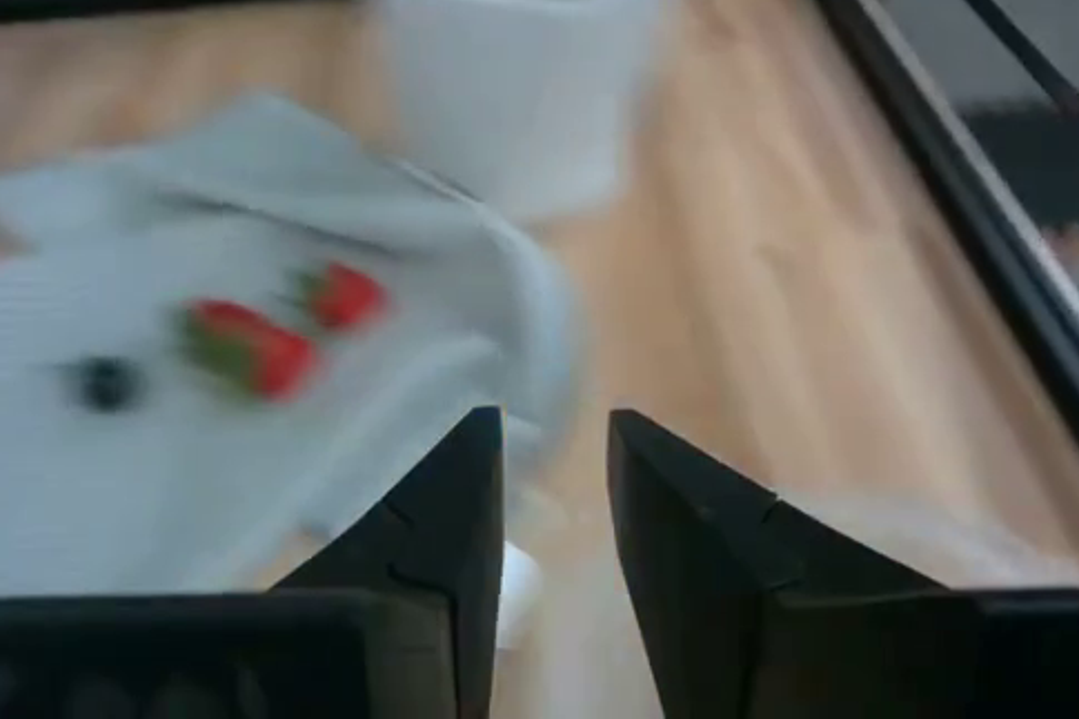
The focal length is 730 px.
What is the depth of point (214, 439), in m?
0.311
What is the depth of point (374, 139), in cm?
43.7
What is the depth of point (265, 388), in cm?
31.3
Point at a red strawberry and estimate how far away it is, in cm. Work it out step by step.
Position in the image: (345, 297)
Edge pixels: (309, 313), (372, 279)
Size in pixels = √((372 − 309)² + (313 − 279)²) = 72 px
Physical size ≈ 3.3 cm
Depth = focal length × physical size / size in pixels = 730 × 3.3 / 72 = 33.5 cm
